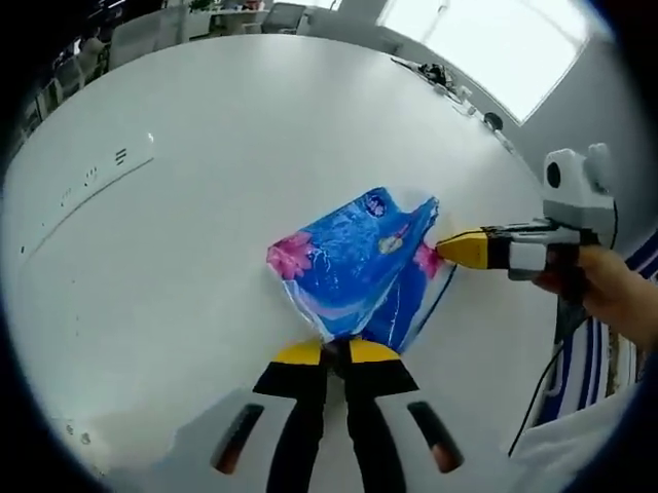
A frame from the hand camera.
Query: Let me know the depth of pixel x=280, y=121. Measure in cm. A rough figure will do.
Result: 20 centimetres.
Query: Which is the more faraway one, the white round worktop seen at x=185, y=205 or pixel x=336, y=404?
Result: The white round worktop seen at x=185, y=205.
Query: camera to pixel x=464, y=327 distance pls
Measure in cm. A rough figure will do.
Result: 16 centimetres.
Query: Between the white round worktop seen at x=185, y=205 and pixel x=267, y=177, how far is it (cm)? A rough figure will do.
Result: 7 centimetres.
